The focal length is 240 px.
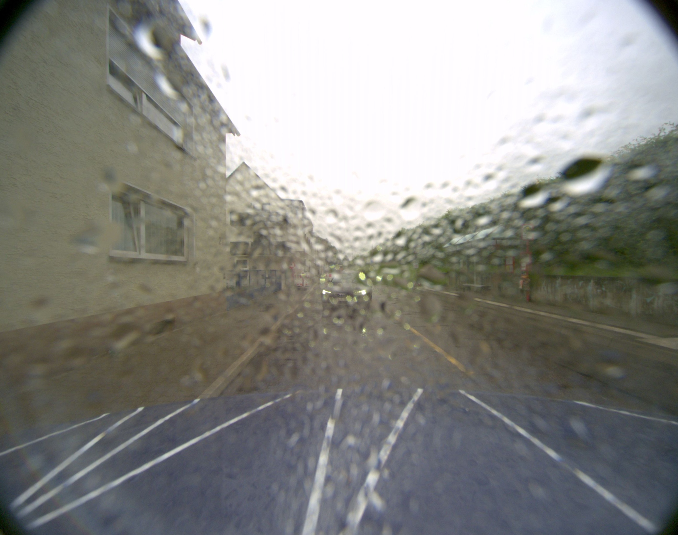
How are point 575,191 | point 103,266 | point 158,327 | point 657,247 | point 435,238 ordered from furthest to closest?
point 435,238 > point 575,191 > point 657,247 > point 158,327 > point 103,266

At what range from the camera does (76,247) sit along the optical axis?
3507 millimetres

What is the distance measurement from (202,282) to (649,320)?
11.5 meters

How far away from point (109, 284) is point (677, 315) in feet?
37.3

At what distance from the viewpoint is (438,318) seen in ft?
25.3

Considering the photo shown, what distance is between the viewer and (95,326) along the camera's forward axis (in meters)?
3.76

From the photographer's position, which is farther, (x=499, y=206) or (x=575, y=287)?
(x=499, y=206)

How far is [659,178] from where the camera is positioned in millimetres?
6787

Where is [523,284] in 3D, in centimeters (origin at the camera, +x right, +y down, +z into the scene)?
(701, 54, 911)

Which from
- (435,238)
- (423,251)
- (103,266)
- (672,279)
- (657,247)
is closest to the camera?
(103,266)

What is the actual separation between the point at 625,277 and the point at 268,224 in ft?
75.0

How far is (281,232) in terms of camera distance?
80.6 feet

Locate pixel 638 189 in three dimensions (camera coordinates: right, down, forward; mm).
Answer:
(9089, -2469, 7264)

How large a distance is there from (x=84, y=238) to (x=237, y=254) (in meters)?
20.6

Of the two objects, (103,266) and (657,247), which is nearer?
(103,266)

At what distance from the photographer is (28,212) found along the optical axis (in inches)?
116

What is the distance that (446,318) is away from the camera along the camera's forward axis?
7.71 metres

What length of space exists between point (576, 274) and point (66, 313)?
1328 centimetres

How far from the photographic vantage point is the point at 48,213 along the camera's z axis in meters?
3.16

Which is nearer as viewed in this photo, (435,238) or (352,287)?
(352,287)

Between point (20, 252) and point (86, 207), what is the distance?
1082 mm

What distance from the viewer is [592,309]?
22.9 ft

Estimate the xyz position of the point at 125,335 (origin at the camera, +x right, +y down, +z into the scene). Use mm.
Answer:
(-3871, 1185, 4293)
